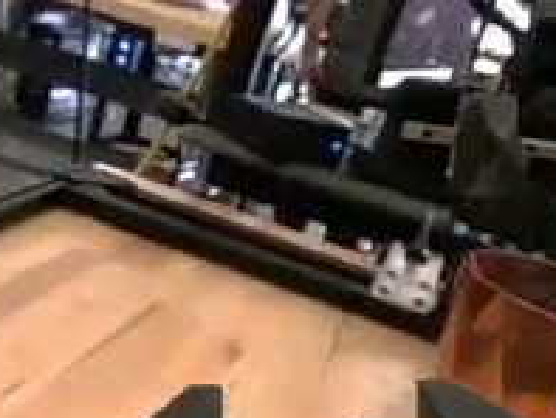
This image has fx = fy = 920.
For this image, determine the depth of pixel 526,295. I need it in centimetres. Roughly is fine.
41 centimetres
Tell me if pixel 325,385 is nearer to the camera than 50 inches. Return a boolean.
true
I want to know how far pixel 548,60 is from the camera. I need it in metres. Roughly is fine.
0.55 metres
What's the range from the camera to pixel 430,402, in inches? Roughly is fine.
4 inches
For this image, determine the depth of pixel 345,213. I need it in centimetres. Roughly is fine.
109 centimetres
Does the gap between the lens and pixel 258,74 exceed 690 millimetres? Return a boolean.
true
